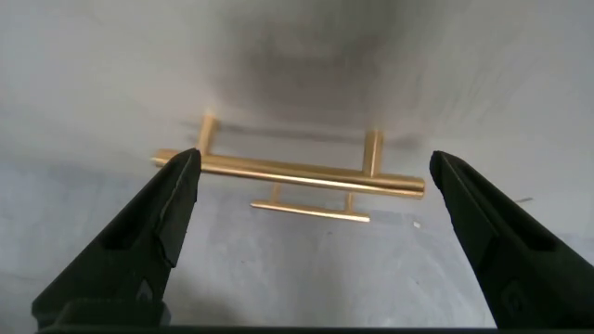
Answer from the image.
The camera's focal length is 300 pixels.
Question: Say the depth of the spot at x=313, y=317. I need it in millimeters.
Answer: 497 millimeters

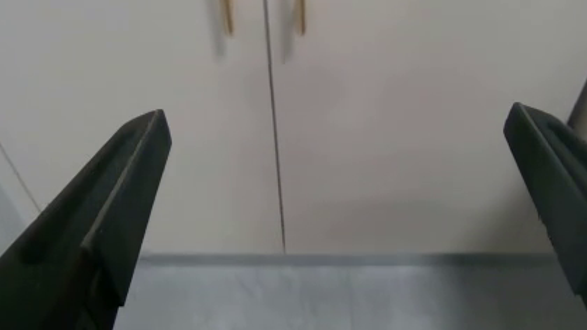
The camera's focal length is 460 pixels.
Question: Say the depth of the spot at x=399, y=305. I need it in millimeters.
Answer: 807 millimeters

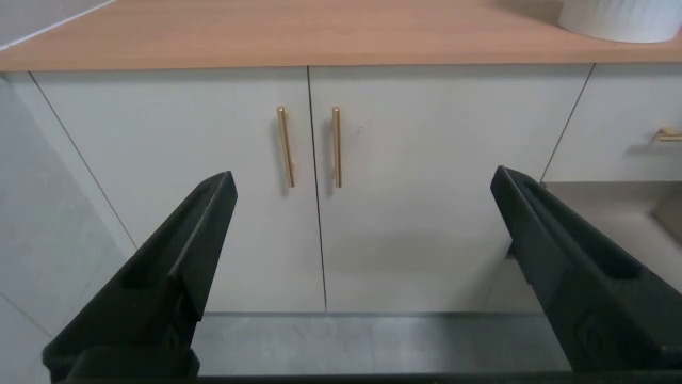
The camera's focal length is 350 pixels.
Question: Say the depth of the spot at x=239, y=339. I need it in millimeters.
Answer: 901 millimeters

